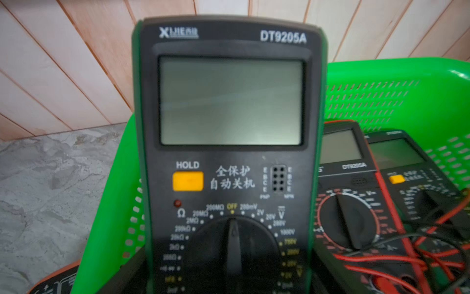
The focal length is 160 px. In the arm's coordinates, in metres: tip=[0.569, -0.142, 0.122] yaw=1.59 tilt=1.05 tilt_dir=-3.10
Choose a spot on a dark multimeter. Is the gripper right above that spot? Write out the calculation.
Dark multimeter: at (229, 153)
Where the gripper would land: (231, 243)
Offset right in the picture ≈ 0.002 m
Offset up in the picture ≈ 0.027 m
Picture right, in the arm's axes = (cos(yaw), sin(yaw)) = (cos(1.59), sin(1.59)) = (-0.019, 1.000)
Picture up, in the arm's axes = (-sin(yaw), cos(yaw)) = (-1.000, -0.019)
Move = offset right * picture right + offset up * picture up = 0.002 * (-0.019, 1.000) + 0.027 * (-1.000, -0.019) = (-0.027, 0.001) m
Target = tip + move = (0.569, -0.142) + (-0.027, 0.001) = (0.542, -0.141) m
Distance to move = sqrt((-0.027)^2 + 0.001^2) = 0.027 m
Lined up (within 0.02 m)? 0.027 >= 0.02, so no
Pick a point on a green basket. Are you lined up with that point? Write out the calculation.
Green basket: at (381, 69)
Where the gripper would land: (231, 243)
Offset right in the picture ≈ 0.159 m
Offset up in the picture ≈ 0.152 m
Picture right, in the arm's axes = (cos(yaw), sin(yaw)) = (cos(1.59), sin(1.59)) = (-0.019, 1.000)
Picture up, in the arm's axes = (-sin(yaw), cos(yaw)) = (-1.000, -0.019)
Move = offset right * picture right + offset up * picture up = 0.159 * (-0.019, 1.000) + 0.152 * (-1.000, -0.019) = (-0.155, 0.156) m
Target = tip + move = (0.569, -0.142) + (-0.155, 0.156) = (0.414, 0.014) m
Distance to move = sqrt((-0.155)^2 + 0.156^2) = 0.220 m
Lined up (within 0.02 m)? 0.220 >= 0.02, so no
